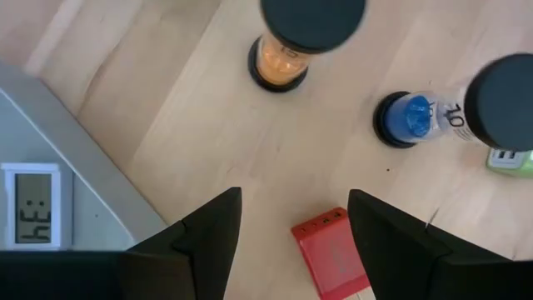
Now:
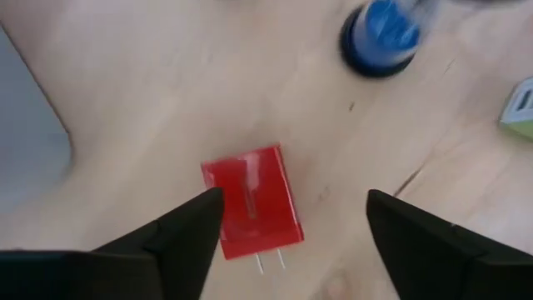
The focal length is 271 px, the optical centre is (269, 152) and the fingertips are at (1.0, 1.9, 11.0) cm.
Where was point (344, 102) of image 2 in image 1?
[382, 167]
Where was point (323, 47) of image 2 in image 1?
[362, 127]
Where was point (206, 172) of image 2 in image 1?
[300, 241]
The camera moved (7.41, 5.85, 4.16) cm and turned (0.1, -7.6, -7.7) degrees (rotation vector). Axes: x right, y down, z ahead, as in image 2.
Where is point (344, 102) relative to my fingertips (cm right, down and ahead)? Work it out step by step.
Same point in image 1: (382, 167)
Lens distortion: small
Corrected for the turn = (382, 167) rotated by (-0.1, 7.6, 7.7) degrees = (423, 187)
Parallax in y = 187 - 102 = 85 px
Pixels from centre = 187 - 152 = 35 px
Depth = (focal length * move down - pixels from centre * move ahead) / parallax = (271 * 5.85 - 35 * 4.16) / 85 = (1585.35 - 145.6) / 85 = 1439.75 / 85 = 16.9 cm
Right of the camera = (x - centre x) * depth / focal length = (344 - 269) * 16.9 / 271 = 4.7 cm
Down from the camera = (y - centre y) * depth / focal length = (102 - 152) * 16.9 / 271 = -3.1 cm
From the fingertips = (right, down, depth) - fingertips = (4.7, -3.1, 16.9) - (1.0, 1.9, 11.0) = (3.7, -5.0, 5.9) cm
Between the fingers? no
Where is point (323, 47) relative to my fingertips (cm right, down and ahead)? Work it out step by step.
Same point in image 1: (362, 127)
Lens distortion: small
Corrected for the turn = (362, 127) rotated by (-0.1, 7.6, 7.7) degrees = (407, 142)
Parallax in y = 142 - 47 = 95 px
Pixels from centre = 142 - 152 = -10 px
Depth = (focal length * move down - pixels from centre * move ahead) / parallax = (271 * 5.85 - (-10) * 4.16) / 95 = (1585.35 - (-41.6)) / 95 = 1626.95 / 95 = 17.1 cm
Right of the camera ≈ 3.5 cm
Down from the camera ≈ -6.8 cm
From the fingertips = (right, down, depth) - fingertips = (3.5, -6.8, 17.1) - (1.0, 1.9, 11.0) = (2.5, -8.7, 6.1) cm
Between the fingers? no
